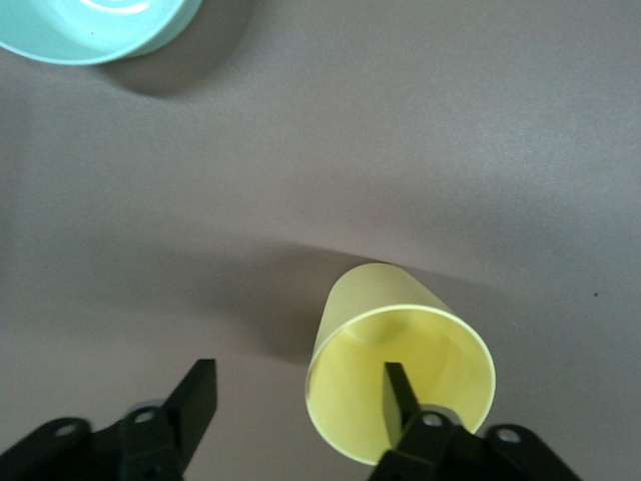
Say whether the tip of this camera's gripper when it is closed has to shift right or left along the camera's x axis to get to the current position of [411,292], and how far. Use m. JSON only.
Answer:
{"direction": "right", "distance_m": 0.049}

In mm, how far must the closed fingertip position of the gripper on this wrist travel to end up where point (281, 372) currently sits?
84

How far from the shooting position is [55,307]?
0.765 feet

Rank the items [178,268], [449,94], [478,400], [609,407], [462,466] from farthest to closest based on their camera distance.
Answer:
[609,407] → [178,268] → [449,94] → [478,400] → [462,466]

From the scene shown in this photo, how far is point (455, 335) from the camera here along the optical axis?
18.1 cm

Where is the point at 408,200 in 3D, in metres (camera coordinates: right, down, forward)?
(0.047, -0.024, 0.215)

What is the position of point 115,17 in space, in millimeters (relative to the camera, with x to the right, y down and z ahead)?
(-101, -111, 187)

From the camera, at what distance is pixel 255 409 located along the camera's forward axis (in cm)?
25.2

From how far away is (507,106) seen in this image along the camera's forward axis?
0.201 meters

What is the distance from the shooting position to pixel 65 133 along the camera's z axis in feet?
0.674

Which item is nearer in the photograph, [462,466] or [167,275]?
[462,466]

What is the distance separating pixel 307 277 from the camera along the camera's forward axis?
0.227 meters

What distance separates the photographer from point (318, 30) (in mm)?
192

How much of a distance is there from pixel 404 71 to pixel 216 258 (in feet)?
0.469

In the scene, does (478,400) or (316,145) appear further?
(316,145)

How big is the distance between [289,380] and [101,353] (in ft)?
0.391

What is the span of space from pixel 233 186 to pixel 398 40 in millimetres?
113

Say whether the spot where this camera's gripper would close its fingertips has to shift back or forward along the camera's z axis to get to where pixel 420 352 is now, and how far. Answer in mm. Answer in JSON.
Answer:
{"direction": "forward", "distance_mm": 50}

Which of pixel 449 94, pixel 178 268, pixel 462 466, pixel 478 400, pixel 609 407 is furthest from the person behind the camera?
pixel 609 407

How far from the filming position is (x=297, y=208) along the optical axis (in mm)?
216

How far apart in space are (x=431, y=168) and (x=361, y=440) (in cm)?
14.0

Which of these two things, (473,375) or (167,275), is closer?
(473,375)

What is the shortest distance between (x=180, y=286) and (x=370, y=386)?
0.402 ft

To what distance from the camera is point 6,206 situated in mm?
216

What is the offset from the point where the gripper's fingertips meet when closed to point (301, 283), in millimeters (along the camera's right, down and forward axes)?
(-2, -40, 64)

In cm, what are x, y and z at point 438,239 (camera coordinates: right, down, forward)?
(6.5, -0.3, 22.1)

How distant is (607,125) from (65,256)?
12.18 inches
